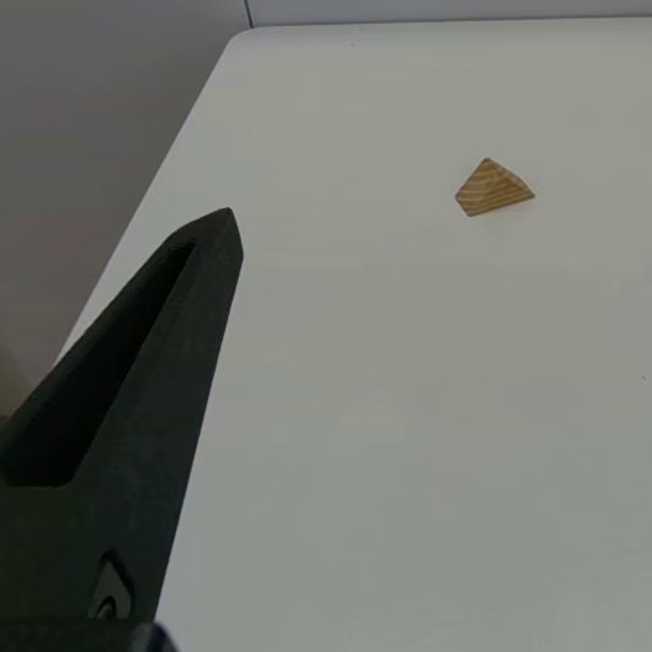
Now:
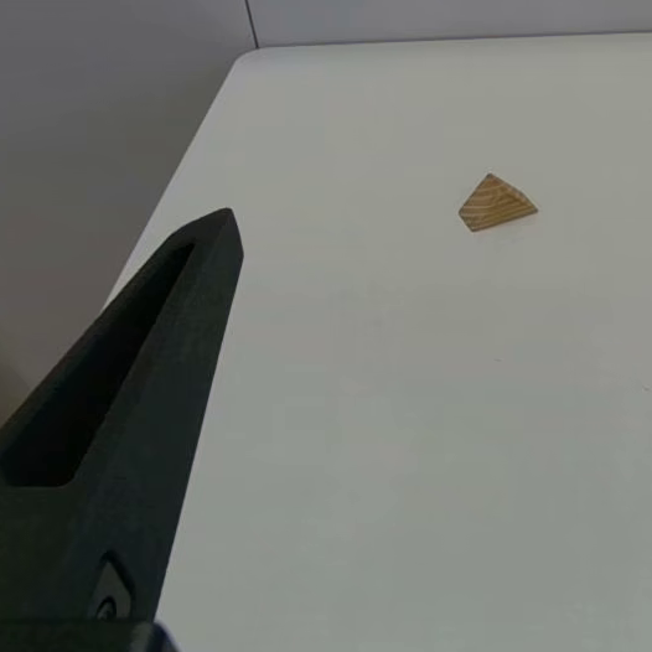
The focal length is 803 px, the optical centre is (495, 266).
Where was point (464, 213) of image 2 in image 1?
[460, 198]
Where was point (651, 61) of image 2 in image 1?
[650, 47]
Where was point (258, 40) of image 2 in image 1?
[253, 19]
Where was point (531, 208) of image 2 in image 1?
[528, 194]
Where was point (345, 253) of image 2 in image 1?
[339, 238]
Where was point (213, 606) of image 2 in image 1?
[204, 595]
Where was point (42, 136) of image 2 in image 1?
[33, 115]
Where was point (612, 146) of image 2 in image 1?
[611, 133]
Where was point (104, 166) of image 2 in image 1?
[96, 146]
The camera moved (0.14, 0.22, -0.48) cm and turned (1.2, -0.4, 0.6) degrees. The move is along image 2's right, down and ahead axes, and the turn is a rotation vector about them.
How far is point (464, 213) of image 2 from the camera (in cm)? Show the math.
Same point in image 1: (460, 198)
Lens distortion: small
With the camera's turn undone = (460, 198) rotated by (-1.2, 0.4, -0.6) degrees = (465, 215)
Disparity in y = 215 - 213 = 2 px, too small to triangulate
Depth ≈ 53.0 cm
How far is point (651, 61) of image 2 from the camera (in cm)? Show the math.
Same point in image 1: (650, 47)
Lens distortion: small
With the camera's turn undone = (650, 47) rotated by (-1.2, 0.4, -0.6) degrees = (653, 63)
Disparity in x = 653 - 651 = 2 px, too small to triangulate
Depth ≈ 68.9 cm
